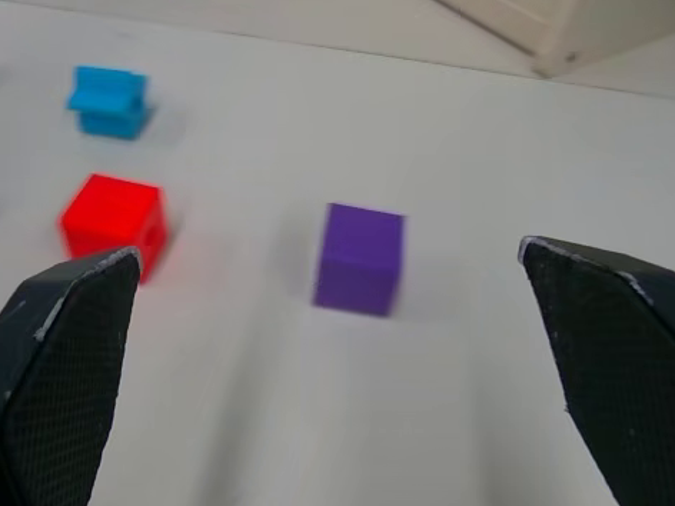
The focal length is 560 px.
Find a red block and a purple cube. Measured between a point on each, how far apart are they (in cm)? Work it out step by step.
Red block: at (113, 212), depth: about 19.8 cm
Purple cube: at (365, 240), depth: about 19.2 cm
Offset across the image: about 8.8 cm
Depth offset = 19.8 - 19.2 = 0.6 cm
Straight-line distance = sqrt(offset across the image^2 + depth offset^2) = sqrt(8.8^2 + 0.6^2) = 8.8 cm
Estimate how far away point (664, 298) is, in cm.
6.9
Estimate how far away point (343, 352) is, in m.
0.19
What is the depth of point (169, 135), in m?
0.28
